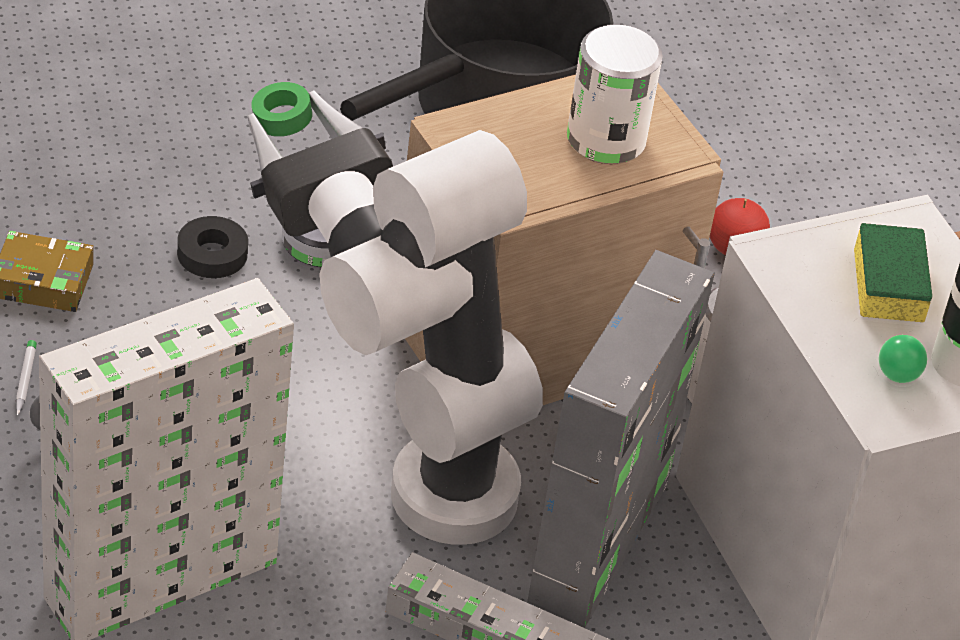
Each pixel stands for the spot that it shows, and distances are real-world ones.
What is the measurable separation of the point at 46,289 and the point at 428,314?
49.2cm

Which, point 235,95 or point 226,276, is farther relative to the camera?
point 235,95

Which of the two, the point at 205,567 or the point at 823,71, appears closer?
the point at 205,567

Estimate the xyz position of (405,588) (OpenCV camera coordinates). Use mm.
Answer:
(-66, 236, 2382)

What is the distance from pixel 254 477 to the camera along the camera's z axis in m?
2.330

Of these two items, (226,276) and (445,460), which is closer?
(445,460)

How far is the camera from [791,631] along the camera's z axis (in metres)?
2.388

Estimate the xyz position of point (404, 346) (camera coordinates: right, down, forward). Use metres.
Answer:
(-0.074, 0.026, 2.646)

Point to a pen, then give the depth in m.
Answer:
(25, 374), 2.557 m

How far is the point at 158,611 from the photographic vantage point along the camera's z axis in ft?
7.816

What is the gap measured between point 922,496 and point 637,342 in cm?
27.0

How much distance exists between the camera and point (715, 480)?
2.476 meters

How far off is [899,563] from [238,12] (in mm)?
1066

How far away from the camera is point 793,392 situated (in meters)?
2.287

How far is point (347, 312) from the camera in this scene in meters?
2.307

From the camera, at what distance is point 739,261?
2.334 m

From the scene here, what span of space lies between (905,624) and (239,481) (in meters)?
0.601

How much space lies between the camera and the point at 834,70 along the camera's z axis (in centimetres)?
301.8

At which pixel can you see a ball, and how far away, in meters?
(902, 358), 2.216 meters
